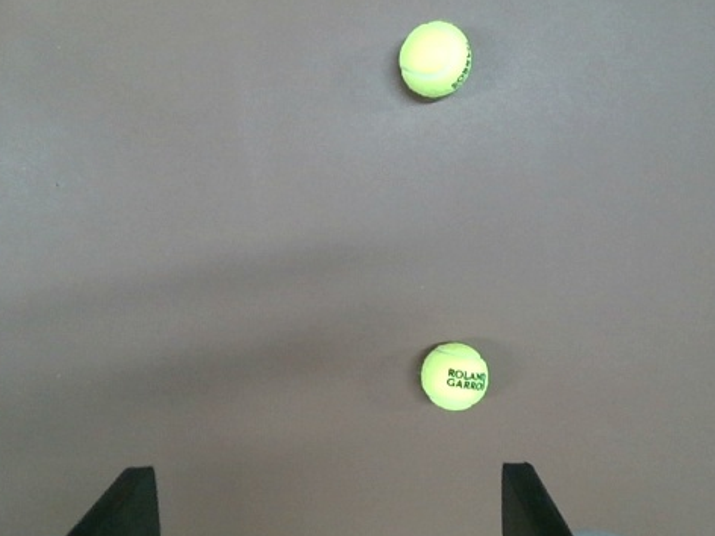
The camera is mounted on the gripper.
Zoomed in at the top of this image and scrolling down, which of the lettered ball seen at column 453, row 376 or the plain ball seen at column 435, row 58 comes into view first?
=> the plain ball
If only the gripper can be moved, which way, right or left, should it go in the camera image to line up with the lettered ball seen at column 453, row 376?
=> right
